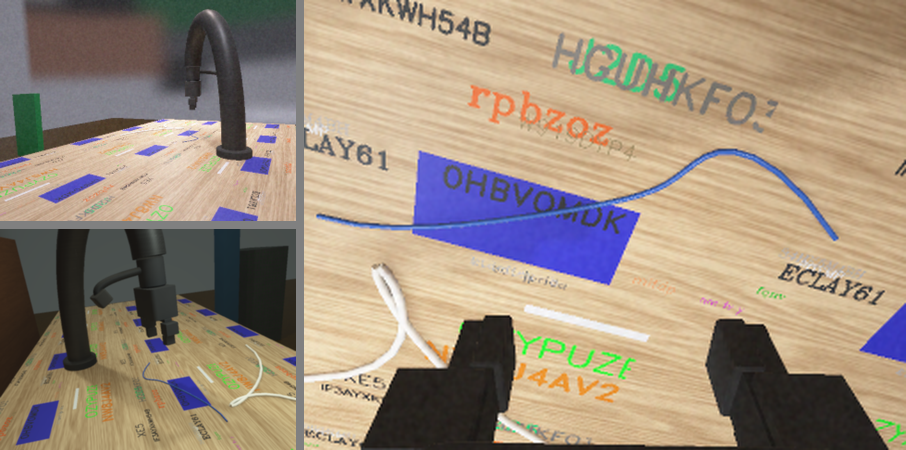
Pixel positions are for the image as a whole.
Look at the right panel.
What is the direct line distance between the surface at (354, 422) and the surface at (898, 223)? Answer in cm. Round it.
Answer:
I'd say 41cm.
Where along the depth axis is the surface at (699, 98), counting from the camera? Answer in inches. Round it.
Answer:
The camera is 8in from the surface at (699, 98).
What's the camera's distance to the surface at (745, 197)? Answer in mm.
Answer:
Estimated at 222mm.
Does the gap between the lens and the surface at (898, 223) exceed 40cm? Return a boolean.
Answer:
false
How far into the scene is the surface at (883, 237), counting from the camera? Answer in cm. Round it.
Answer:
Its depth is about 23cm.
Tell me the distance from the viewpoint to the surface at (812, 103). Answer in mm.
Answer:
Somewhere near 197mm.
